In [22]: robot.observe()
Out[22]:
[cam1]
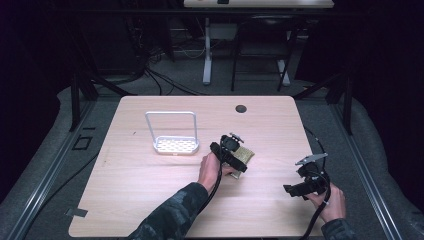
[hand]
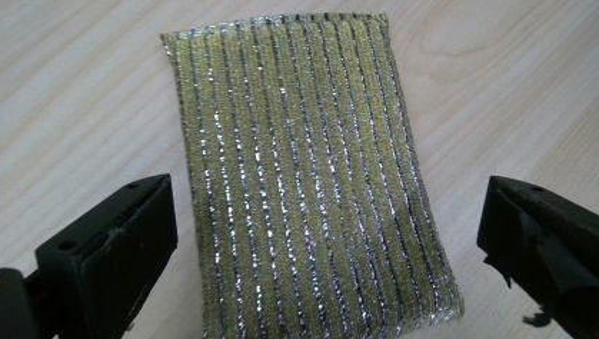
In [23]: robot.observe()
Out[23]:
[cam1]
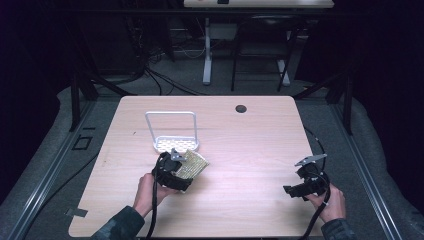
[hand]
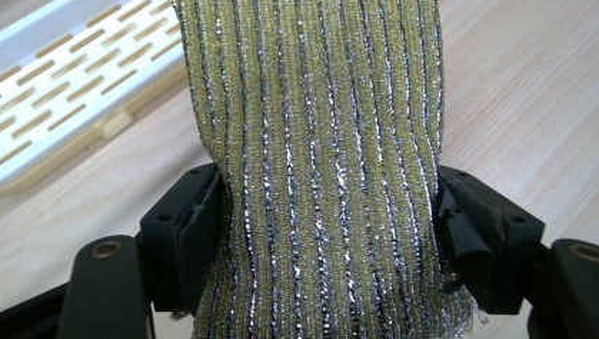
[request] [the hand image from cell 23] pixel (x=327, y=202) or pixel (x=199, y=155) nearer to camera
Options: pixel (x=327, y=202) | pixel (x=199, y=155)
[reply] pixel (x=327, y=202)
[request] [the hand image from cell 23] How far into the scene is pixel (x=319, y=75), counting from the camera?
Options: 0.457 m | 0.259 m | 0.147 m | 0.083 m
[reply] 0.083 m
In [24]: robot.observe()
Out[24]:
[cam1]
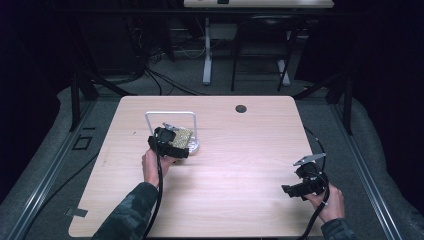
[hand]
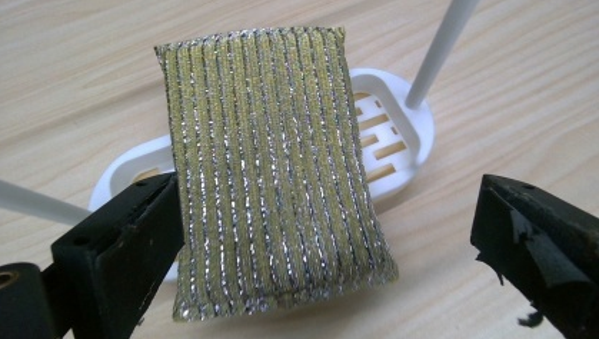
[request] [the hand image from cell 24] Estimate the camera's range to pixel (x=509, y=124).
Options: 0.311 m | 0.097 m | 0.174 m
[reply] 0.174 m
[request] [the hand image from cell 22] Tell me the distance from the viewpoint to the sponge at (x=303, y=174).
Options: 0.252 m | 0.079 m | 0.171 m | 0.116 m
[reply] 0.116 m
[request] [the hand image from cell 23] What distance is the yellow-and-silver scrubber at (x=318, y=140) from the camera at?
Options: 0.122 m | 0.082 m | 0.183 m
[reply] 0.082 m
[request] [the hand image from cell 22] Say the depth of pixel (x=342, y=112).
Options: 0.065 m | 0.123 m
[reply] 0.123 m
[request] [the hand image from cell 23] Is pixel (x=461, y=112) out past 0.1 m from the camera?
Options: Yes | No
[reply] Yes
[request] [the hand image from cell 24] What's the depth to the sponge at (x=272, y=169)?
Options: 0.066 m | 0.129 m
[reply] 0.129 m
